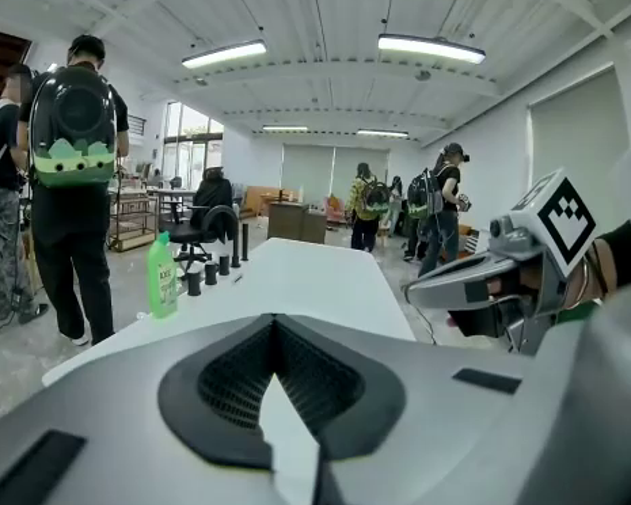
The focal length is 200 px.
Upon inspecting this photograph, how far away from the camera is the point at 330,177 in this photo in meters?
4.993

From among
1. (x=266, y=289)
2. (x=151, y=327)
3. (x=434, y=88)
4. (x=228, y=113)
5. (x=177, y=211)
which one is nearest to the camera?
(x=151, y=327)

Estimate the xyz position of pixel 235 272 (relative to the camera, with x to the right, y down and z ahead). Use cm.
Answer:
(-34.2, 9.3, 84.9)

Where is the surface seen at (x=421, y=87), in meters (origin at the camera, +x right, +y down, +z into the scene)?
(1.924, -2.611, 2.683)

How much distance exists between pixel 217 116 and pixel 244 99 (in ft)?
3.196

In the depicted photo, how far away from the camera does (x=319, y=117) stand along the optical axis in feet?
13.732

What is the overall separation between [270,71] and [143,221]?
10.202 ft

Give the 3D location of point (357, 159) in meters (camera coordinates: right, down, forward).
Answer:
(1.144, -2.327, 4.947)

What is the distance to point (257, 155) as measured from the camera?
4.760 meters

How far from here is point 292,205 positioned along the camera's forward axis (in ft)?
9.026

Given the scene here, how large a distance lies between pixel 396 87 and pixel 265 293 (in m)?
3.915

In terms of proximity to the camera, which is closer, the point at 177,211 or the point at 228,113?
the point at 177,211

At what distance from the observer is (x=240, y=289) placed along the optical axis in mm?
730

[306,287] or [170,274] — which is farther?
[306,287]

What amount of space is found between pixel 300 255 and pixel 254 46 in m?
2.332

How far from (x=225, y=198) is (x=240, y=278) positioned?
4.527 feet

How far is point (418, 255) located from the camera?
139.11 inches

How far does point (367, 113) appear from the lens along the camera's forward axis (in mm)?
4024

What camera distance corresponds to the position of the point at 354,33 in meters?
1.631

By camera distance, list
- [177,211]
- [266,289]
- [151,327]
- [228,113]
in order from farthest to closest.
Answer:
[228,113] > [177,211] > [266,289] > [151,327]

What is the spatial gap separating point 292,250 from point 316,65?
287.5 centimetres

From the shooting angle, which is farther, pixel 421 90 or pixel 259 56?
pixel 421 90

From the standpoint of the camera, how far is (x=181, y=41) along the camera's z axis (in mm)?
1411
